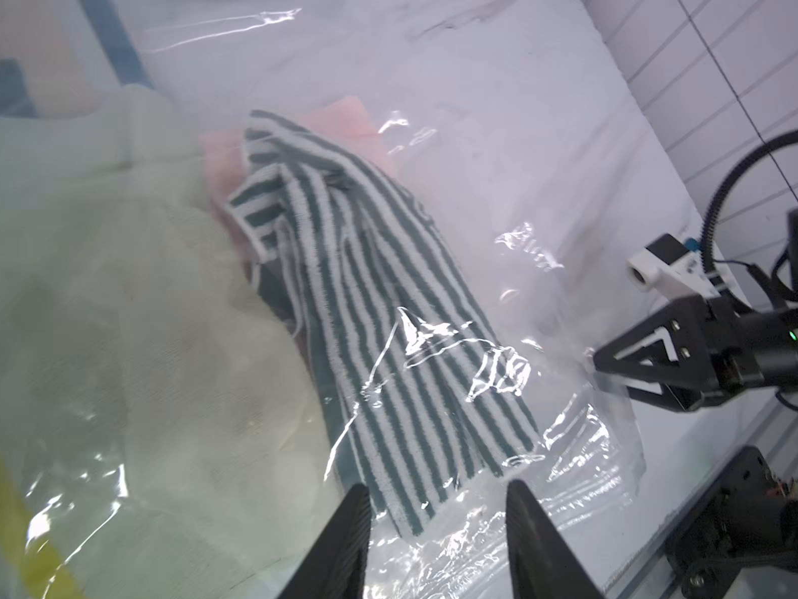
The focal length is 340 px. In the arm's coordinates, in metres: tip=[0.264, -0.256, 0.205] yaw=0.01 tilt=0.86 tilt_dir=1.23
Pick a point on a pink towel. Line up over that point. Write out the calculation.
Pink towel: pixel (342, 120)
Where the gripper would land: (331, 448)
Error right in the picture: about -0.013 m, after correcting for the viewing angle (in raw pixels, the point is right of the landing spot)
Error up in the picture: about 0.287 m
Picture right, in the arm's axes = (cos(yaw), sin(yaw)) = (cos(0.01), sin(0.01)) = (1.000, 0.010)
Picture up, in the arm's axes = (-sin(yaw), cos(yaw)) = (-0.010, 1.000)
Move = error right * picture right + error up * picture up = -0.013 * (1.000, 0.010) + 0.287 * (-0.010, 1.000) = (-0.016, 0.287) m
Goal = tip + move = (0.264, -0.256) + (-0.016, 0.287) = (0.248, 0.031) m
Distance to move = sqrt((-0.016)^2 + 0.287^2) = 0.287 m
Lined up before the move (within 0.02 m)? 0.287 >= 0.02, so no
